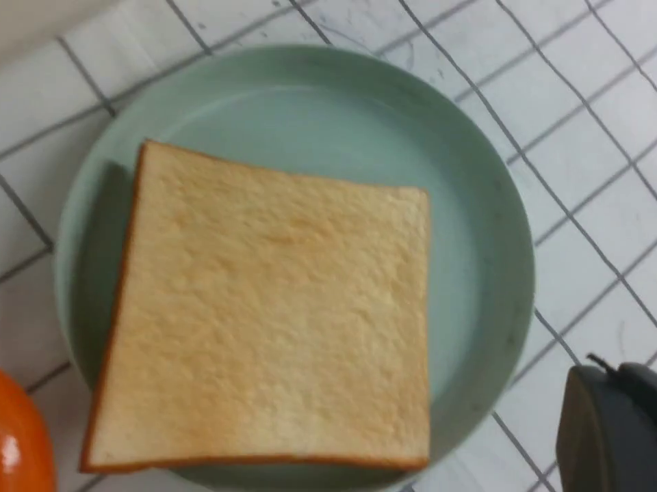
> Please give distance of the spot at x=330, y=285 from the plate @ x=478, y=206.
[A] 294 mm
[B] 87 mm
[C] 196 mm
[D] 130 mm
B
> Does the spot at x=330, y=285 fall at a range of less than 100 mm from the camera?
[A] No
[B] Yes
A
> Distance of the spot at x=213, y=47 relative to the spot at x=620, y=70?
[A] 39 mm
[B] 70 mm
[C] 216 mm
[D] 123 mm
C
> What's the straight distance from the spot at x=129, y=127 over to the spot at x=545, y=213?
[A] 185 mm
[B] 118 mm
A
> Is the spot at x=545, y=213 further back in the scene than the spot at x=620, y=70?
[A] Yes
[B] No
B
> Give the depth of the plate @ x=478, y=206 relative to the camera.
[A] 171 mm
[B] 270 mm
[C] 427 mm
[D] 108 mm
B
